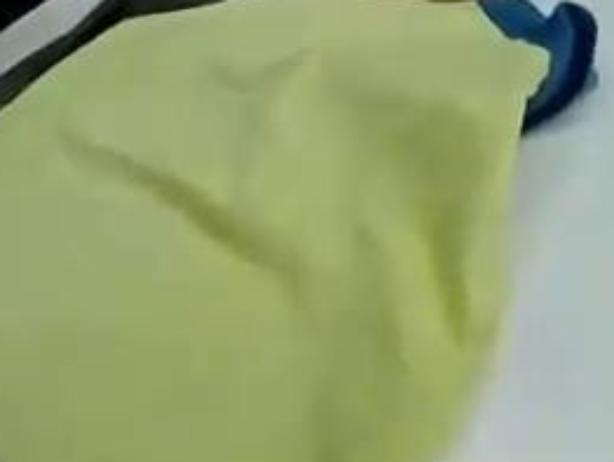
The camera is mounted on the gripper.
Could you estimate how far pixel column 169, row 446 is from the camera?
Around 5.6 inches.
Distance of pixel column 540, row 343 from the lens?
Maybe 6.0 inches.
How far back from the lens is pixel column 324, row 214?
Depth: 7.7 inches.
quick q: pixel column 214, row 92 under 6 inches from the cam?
No.
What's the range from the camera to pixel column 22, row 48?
It's about 17.6 inches away.
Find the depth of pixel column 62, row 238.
The depth is 8.5 inches.
